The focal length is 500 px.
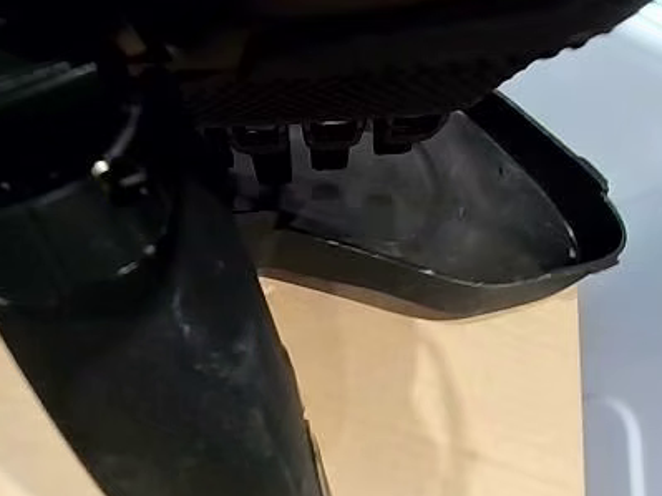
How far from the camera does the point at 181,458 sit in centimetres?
6.5

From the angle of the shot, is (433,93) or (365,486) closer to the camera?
(433,93)

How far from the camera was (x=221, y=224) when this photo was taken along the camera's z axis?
0.206 feet

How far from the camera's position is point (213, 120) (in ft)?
0.232

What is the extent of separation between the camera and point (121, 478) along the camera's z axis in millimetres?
65

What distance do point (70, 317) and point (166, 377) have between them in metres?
0.014

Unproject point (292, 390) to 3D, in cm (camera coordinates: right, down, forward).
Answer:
(-0.6, 2.1, 7.3)

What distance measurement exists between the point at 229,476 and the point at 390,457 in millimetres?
123

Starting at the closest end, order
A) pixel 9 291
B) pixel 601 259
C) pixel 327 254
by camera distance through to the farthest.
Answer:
pixel 9 291 < pixel 327 254 < pixel 601 259

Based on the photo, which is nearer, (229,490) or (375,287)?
(229,490)

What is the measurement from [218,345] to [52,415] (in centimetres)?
2.4

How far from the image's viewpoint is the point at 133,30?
0.050m

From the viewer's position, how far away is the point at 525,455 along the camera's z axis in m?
0.194

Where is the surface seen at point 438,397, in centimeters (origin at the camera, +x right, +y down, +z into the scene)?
(4.2, 5.9, 19.6)

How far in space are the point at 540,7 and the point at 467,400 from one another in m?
0.170

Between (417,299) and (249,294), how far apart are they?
5.23 inches

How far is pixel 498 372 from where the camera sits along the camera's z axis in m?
0.210

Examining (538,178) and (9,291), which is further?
(538,178)

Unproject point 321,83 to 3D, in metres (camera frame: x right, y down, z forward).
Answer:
(-0.001, -0.020, 0.064)

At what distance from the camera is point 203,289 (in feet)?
0.191

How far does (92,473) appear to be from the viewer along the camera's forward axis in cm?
6.5

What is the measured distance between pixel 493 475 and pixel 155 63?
0.185m

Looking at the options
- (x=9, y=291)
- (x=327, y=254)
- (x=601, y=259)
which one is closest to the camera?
(x=9, y=291)
